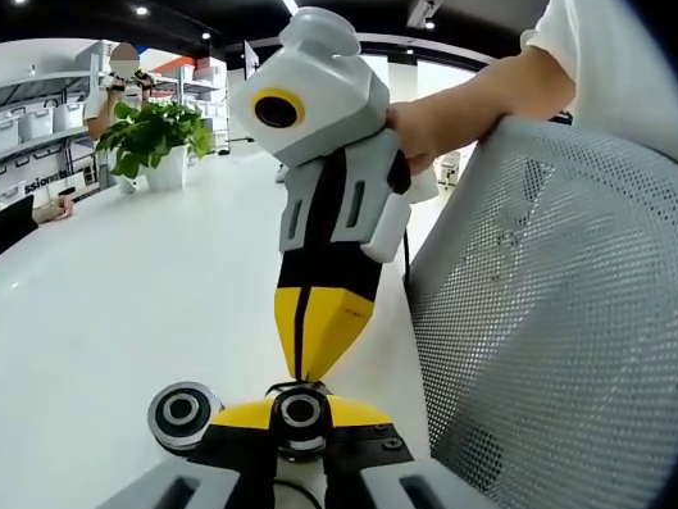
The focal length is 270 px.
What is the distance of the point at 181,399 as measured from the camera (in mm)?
108

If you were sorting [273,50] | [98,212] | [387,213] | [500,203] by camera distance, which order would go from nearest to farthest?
[387,213]
[500,203]
[98,212]
[273,50]

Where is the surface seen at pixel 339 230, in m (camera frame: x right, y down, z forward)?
(0.000, -0.012, 0.136)

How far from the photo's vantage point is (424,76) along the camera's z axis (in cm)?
460.5

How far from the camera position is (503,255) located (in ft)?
0.550

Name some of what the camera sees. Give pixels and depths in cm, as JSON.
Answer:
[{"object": "small metal wheel", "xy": [299, 410], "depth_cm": 11.7}]

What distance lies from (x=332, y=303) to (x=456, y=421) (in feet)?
0.392

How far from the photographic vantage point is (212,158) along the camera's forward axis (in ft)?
4.666

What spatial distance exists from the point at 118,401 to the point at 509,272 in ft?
0.894

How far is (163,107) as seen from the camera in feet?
1.931

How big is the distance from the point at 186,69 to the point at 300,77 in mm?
4117

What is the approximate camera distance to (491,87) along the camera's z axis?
188mm

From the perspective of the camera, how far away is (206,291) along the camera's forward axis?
0.231 meters

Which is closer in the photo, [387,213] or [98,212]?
[387,213]

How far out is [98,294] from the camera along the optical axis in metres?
0.209

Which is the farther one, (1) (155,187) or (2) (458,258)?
(1) (155,187)

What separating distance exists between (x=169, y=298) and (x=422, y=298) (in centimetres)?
23.7

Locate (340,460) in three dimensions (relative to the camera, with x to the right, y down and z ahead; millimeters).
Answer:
(2, 58, 61)
